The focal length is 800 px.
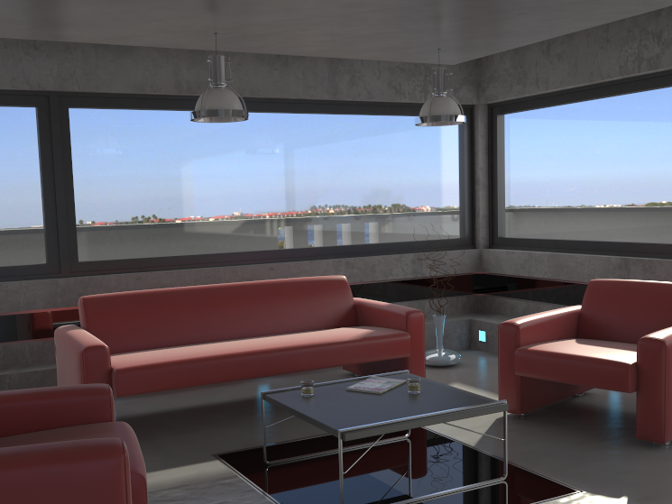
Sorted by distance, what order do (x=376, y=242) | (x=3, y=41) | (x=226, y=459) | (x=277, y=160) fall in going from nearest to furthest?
(x=226, y=459)
(x=3, y=41)
(x=277, y=160)
(x=376, y=242)

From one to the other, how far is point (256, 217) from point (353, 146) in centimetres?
123

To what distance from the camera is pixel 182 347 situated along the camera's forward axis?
18.7 feet

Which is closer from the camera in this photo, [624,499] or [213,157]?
[624,499]

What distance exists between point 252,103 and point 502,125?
106 inches

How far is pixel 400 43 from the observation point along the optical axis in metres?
5.91

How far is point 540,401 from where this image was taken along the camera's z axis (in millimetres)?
5559

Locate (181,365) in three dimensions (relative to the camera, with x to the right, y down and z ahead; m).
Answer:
(-1.00, 0.74, 5.16)

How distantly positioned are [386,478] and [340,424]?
631 mm

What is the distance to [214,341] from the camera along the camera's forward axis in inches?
240

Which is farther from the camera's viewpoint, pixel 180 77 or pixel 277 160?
pixel 277 160

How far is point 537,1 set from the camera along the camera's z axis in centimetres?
478

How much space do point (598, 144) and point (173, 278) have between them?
393 cm

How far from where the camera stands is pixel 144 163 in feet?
22.5

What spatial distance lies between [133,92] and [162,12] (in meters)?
2.05

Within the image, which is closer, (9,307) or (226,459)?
(226,459)

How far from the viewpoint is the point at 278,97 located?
23.9 feet

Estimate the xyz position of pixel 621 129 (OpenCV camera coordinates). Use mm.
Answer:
(2449, -1051, 6998)

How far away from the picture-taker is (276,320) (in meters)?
6.36

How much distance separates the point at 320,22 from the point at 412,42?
103 centimetres

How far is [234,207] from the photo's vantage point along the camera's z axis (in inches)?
286

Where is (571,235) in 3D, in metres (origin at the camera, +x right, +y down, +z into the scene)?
(2.20, -0.15, 7.56)

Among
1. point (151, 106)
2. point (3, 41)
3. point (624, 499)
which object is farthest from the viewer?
point (151, 106)
